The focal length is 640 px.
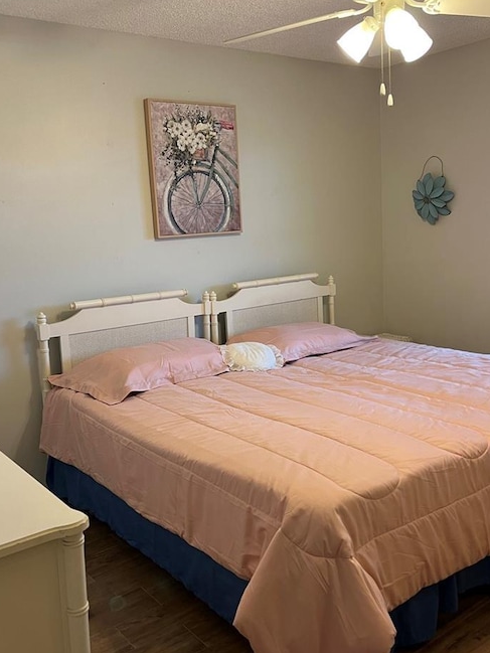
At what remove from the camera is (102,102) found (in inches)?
135

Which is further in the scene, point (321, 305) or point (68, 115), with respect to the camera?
point (321, 305)

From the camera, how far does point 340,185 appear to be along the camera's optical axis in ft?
14.9

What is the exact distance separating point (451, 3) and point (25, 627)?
2340 millimetres

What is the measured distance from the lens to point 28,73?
10.5 feet

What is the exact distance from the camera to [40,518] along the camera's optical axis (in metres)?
1.41

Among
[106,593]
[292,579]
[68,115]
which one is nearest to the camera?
[292,579]

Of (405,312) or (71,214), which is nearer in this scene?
(71,214)

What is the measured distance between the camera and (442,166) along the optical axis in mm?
4329

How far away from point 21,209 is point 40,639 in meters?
2.34

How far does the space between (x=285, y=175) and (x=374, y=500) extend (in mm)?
2764

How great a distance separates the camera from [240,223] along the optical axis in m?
4.03

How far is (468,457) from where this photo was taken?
221cm

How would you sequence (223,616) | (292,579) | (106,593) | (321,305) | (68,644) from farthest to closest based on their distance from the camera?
(321,305) > (106,593) > (223,616) > (292,579) > (68,644)

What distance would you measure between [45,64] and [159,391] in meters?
1.75

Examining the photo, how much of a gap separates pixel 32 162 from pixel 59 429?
1348mm

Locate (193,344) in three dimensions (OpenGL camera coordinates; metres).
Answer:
(-0.28, -0.10, -3.51)

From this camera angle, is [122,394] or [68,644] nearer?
[68,644]

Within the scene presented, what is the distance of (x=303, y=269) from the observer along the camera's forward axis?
4.42 m

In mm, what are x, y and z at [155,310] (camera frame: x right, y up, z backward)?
(-506, 92, -3638)

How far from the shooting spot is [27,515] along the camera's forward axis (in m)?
1.43

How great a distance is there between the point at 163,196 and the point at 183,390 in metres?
1.20

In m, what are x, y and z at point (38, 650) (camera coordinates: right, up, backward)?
(-0.44, -0.69, -1.39)
